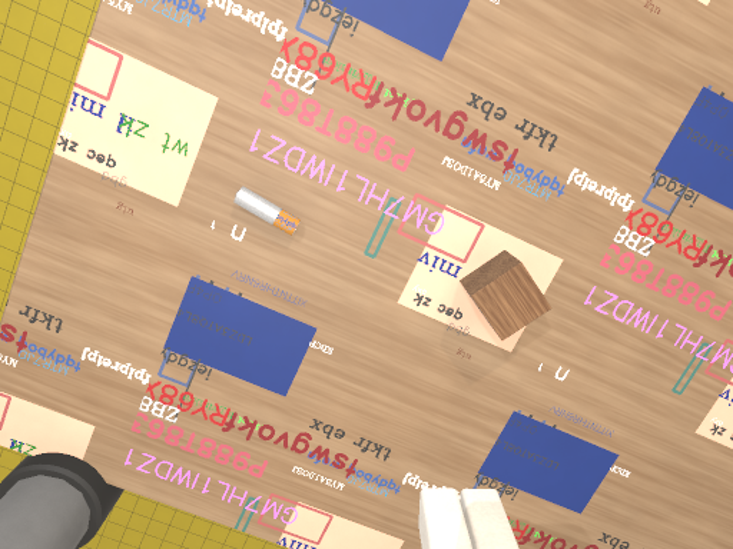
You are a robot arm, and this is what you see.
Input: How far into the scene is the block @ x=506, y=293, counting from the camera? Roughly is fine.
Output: 38cm
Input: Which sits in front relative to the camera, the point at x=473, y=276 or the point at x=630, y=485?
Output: the point at x=473, y=276
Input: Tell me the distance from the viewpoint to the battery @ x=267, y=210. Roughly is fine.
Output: 39cm
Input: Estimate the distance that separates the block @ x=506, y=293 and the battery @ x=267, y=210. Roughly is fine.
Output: 19cm
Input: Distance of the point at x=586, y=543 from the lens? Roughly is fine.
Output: 49cm
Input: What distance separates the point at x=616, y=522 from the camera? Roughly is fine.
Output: 49cm
